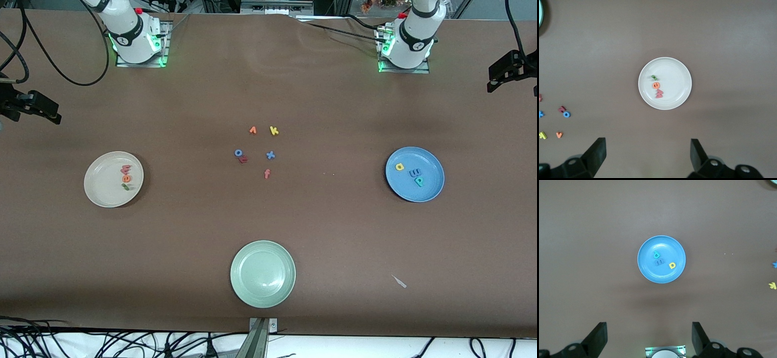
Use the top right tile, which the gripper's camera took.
Is the arm lined up on the beige plate located at (677, 82), give or take 5 cm? Format: JSON
Answer: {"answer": false}
What's the approach distance from the fingertips to the beige plate located at (677, 82)? Measure in cm. Format: JSON
Answer: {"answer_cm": 39.3}
